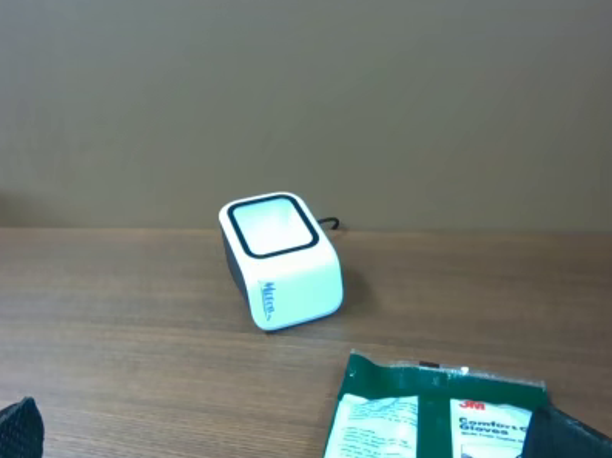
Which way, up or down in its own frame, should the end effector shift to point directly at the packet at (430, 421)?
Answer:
Down.
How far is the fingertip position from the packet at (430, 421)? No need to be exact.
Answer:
About 24 centimeters.
